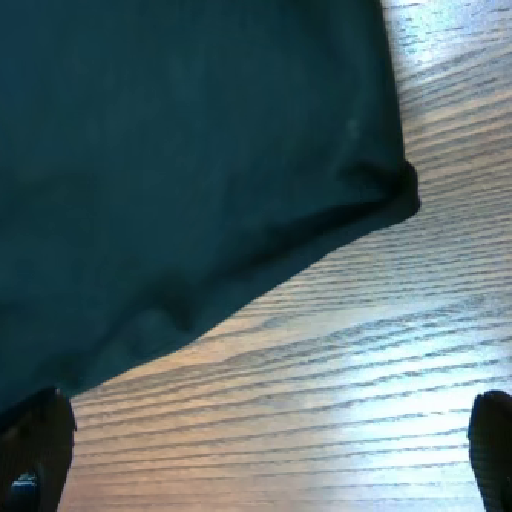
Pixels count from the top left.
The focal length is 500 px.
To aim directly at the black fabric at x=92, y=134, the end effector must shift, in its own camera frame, up.
